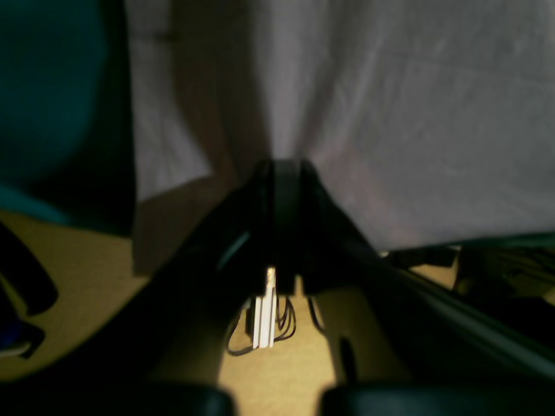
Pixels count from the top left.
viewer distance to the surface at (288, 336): 95.9 centimetres
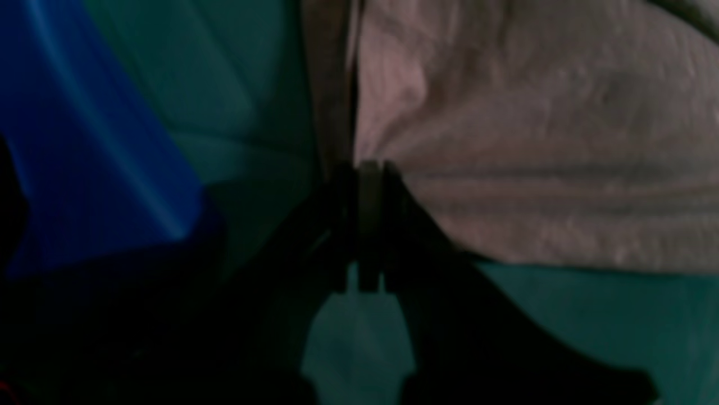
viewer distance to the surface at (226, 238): 12.2 centimetres
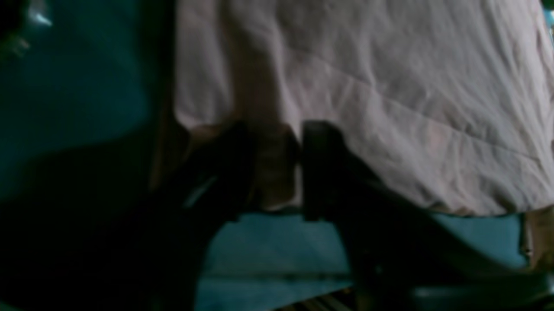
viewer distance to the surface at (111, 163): 8.8 centimetres
